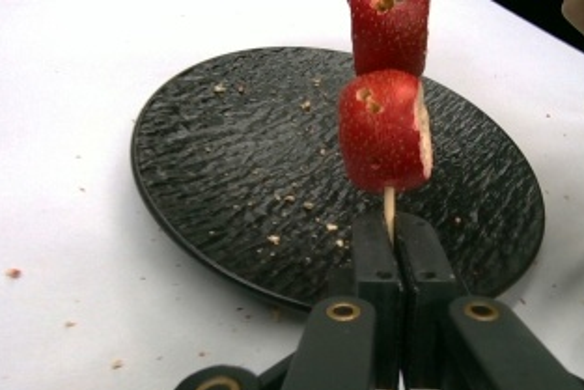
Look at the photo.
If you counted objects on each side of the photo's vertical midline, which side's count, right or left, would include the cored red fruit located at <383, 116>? right
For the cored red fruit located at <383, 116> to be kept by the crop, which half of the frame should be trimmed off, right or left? left
